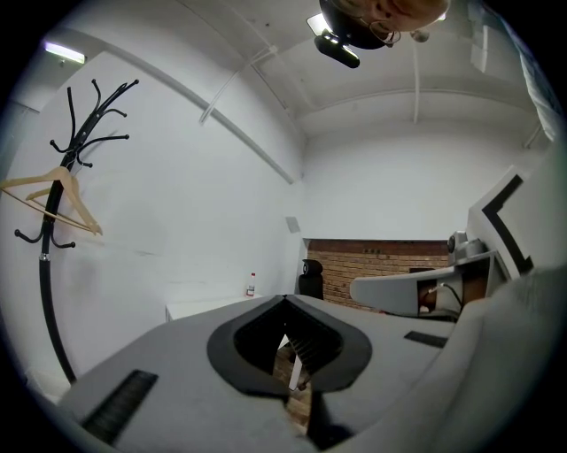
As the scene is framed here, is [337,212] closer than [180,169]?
No

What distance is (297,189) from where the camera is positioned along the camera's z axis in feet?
5.741

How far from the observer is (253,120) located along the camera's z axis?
114.8cm

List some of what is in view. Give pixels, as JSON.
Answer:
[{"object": "table", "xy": [208, 307]}]

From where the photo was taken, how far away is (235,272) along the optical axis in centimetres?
104.2

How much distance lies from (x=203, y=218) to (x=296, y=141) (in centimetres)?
181.6

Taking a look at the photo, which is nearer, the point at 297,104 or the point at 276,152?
the point at 276,152

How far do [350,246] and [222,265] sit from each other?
137.9cm

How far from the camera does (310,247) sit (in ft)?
5.870

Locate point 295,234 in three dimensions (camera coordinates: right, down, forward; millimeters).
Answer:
(148, 114, 1732)

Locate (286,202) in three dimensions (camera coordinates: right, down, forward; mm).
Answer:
(33, -305, 1732)

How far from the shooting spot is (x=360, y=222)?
1360 millimetres

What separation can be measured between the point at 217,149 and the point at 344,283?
6.046 feet

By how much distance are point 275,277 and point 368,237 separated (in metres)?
1.123

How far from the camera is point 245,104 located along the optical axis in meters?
1.046

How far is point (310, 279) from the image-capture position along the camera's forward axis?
126.0cm

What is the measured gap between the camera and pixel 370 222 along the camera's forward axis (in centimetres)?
130.0

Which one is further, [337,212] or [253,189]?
[337,212]
